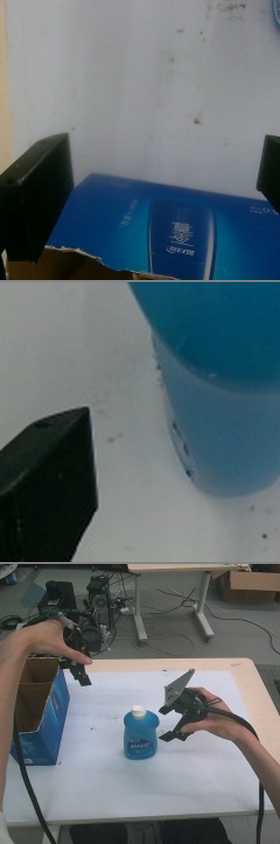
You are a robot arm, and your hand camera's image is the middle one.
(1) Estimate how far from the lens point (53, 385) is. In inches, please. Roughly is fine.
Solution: 9 in
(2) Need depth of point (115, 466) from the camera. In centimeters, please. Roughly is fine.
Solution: 22 cm
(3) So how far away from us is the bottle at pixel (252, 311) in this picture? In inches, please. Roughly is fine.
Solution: 3 in
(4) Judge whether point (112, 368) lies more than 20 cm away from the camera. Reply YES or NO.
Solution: YES
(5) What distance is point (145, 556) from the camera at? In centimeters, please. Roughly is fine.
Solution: 21 cm
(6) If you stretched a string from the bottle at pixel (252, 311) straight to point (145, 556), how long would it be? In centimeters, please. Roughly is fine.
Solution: 16 cm
